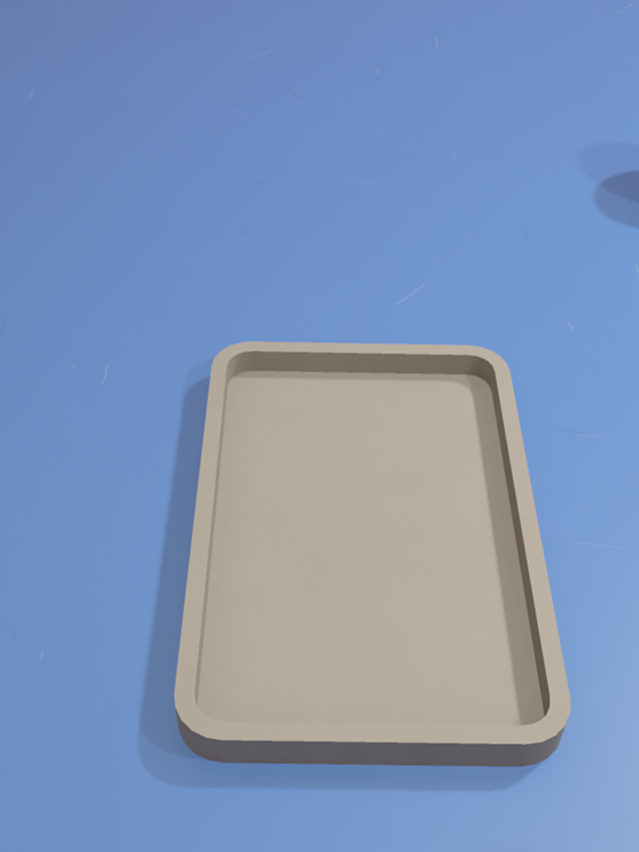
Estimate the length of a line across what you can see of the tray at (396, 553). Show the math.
Actual size: about 12.6 cm
Edges: (191, 551), (543, 556)
Apparent size = sqrt((543 - 191)^2 + (556 - 551)^2) = 352 px
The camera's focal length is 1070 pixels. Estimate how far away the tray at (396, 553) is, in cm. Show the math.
Distance = focal length * actual size / apparent size = 1070 * 12.6 / 352 = 38.3 cm
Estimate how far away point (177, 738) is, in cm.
34.6
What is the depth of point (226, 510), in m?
0.41
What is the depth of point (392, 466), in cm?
42.9
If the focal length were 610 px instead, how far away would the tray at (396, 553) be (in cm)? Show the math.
Distance = focal length * actual size / apparent size = 610 * 12.6 / 352 = 21.8 cm
